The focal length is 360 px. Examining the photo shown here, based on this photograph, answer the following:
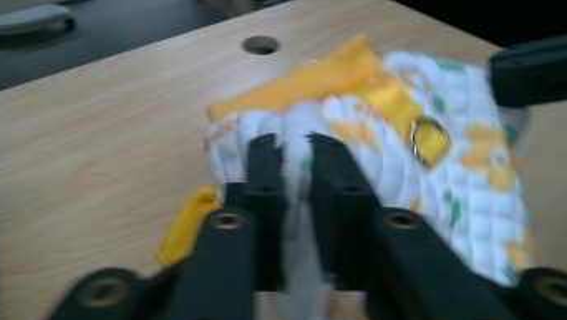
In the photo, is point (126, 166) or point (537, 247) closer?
point (537, 247)

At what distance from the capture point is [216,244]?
0.063 meters

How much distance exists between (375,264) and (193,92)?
0.346 m

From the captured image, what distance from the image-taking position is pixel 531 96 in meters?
0.173

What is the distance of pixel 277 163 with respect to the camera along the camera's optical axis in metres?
0.090

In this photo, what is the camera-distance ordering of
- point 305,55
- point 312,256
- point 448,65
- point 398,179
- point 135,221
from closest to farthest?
point 312,256, point 398,179, point 448,65, point 135,221, point 305,55

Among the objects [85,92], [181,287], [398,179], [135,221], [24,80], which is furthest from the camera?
[24,80]

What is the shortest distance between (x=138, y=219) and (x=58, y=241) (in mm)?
58

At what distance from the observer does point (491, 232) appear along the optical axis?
5.77 inches

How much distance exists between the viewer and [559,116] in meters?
0.382

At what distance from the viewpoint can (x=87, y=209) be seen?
0.275 metres

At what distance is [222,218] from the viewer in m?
0.071

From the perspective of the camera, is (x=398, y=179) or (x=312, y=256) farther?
(x=398, y=179)

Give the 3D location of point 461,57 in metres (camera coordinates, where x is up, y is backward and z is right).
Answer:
(0.127, -0.454, 0.219)

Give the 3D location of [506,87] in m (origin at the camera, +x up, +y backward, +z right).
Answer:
(0.034, -0.173, 0.103)

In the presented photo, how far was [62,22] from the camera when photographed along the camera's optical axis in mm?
1583

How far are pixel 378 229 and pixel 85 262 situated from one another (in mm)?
243

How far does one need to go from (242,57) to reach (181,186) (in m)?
0.208

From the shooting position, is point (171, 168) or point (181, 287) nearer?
point (181, 287)

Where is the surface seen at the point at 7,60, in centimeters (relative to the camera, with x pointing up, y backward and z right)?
(40.9, -137.5, -113.7)

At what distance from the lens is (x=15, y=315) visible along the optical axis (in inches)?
8.60

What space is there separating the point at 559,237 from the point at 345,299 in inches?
10.24

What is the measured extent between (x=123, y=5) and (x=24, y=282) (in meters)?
1.858
